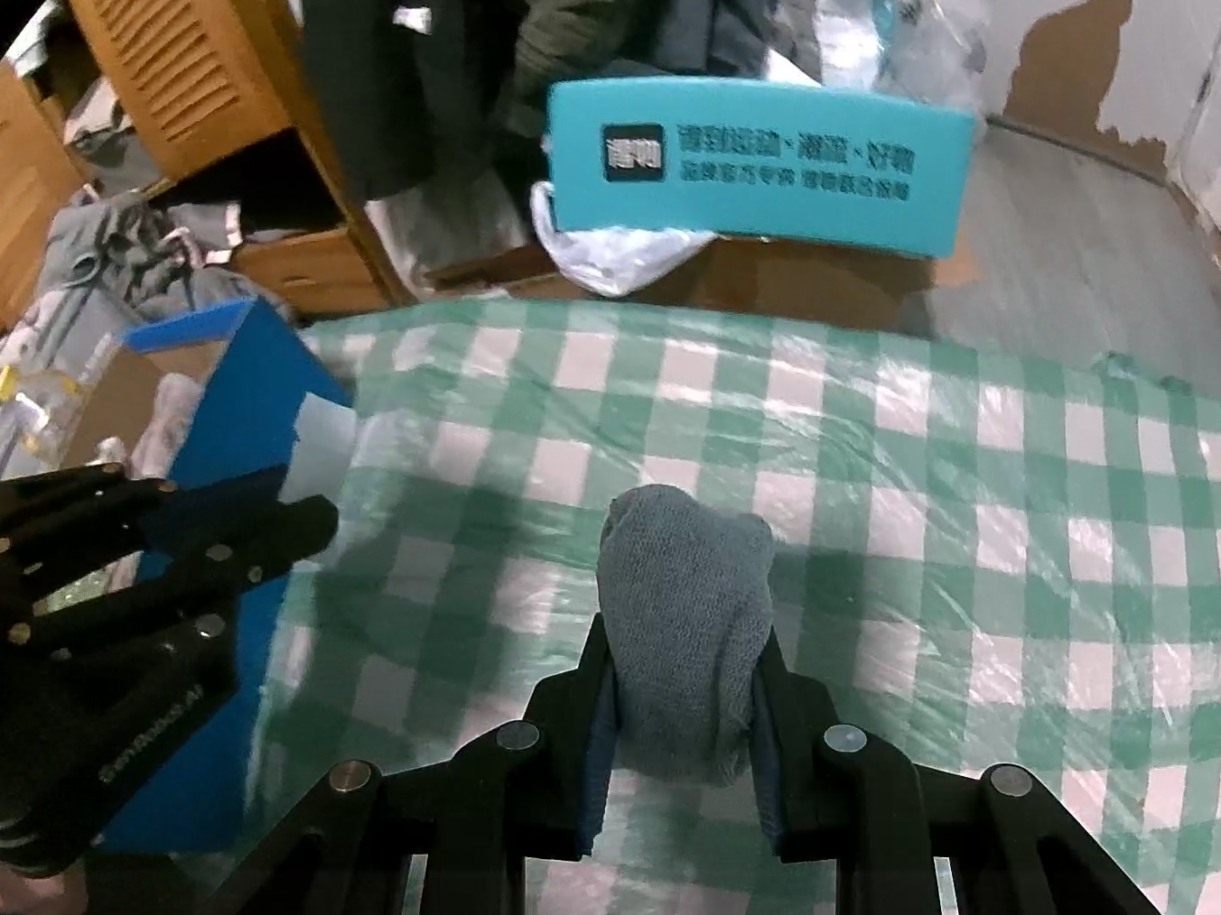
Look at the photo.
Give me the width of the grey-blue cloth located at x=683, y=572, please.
1.2 in

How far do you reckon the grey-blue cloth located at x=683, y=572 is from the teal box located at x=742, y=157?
15.4 in

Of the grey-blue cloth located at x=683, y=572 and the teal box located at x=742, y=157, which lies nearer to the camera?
the grey-blue cloth

